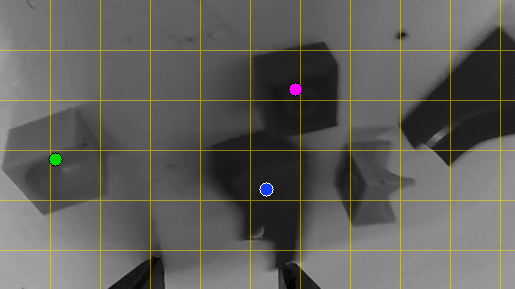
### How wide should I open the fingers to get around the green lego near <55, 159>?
The green lego near <55, 159>: about 21 mm.

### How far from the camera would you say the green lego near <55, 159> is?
It's roughly 104 mm from the lens.

